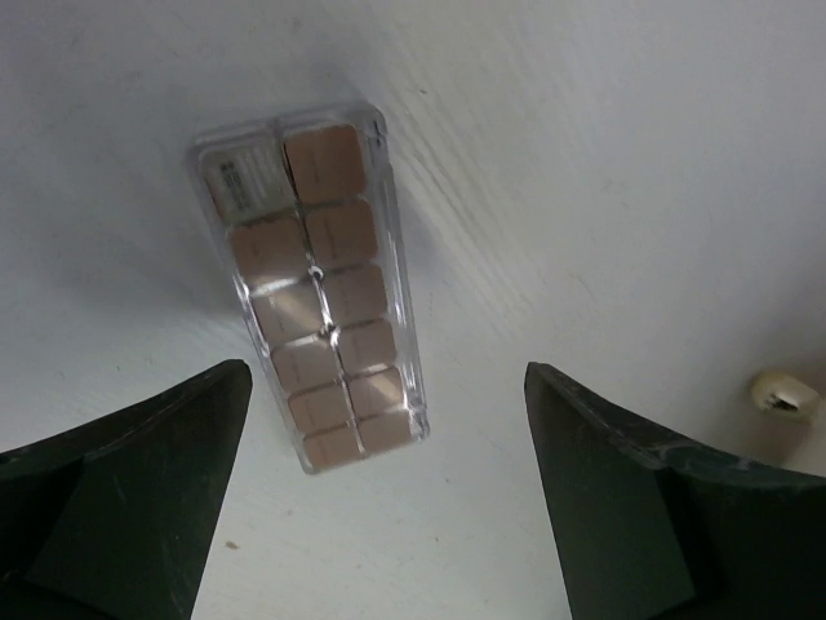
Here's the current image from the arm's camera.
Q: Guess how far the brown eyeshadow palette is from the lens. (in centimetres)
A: 12.6
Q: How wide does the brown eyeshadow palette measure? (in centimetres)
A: 4.7
